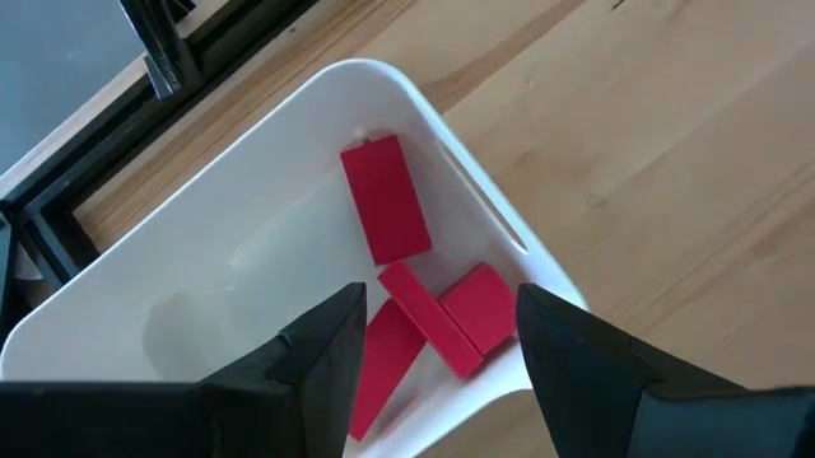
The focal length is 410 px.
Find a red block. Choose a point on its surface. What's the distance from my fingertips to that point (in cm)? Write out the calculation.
Where the fingertips would meet: at (448, 305), depth: about 11.0 cm
Red block: at (375, 164), depth: about 20.9 cm
Ahead = object depth - fingertip depth = 20.9 - 11.0 = 9.9 cm
Right of the fingertips: about -2.8 cm
Down from the fingertips: about -5.4 cm
Straight-line distance = sqrt(ahead^2 + right^2 + down^2) = sqrt(9.9^2 + (-2.8)^2 + (-5.4)^2) = 11.6 cm
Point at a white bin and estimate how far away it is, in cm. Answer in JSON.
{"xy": [247, 248], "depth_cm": 23.0}
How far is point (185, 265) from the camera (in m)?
0.213
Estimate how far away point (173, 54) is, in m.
0.210
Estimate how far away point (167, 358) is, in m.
0.226
